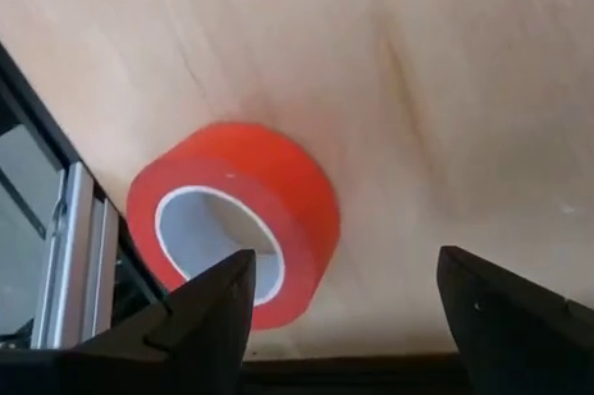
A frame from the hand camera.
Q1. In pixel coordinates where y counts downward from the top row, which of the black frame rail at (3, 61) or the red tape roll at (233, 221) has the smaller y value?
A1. The black frame rail

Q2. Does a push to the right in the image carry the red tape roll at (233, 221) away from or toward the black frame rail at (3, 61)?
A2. Away from

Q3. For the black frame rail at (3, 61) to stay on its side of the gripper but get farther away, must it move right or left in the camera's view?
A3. Left

